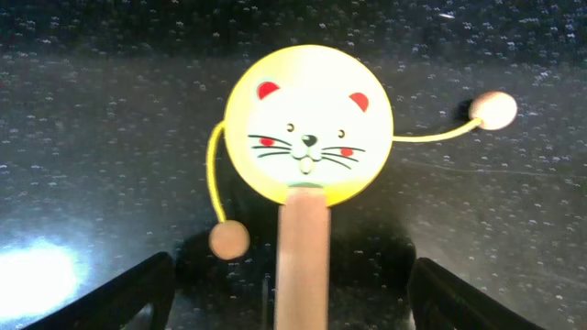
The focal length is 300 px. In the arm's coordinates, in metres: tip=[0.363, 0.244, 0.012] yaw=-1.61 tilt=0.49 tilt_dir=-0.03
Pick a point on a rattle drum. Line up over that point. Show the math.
Rattle drum: at (309, 125)
Going straight down, the gripper lands at: (292, 260)
Offset right in the image ≈ 0.004 m
Offset up in the image ≈ 0.043 m
Image right, in the arm's axes = (cos(yaw), sin(yaw)) = (cos(-1.61), sin(-1.61)) = (-0.039, -0.999)
Image up, in the arm's axes = (-sin(yaw), cos(yaw)) = (0.999, -0.039)
Move = offset right × image right + offset up × image up = 0.004 × (-0.039, -0.999) + 0.043 × (0.999, -0.039) = (0.043, -0.006) m
Goal = tip + move = (0.363, 0.244) + (0.043, -0.006) = (0.406, 0.238) m
Length of the move = √(0.043² + (-0.006)²) = 0.043 m
Already lined up (within 0.02 m)? 0.043 ≥ 0.02, so no
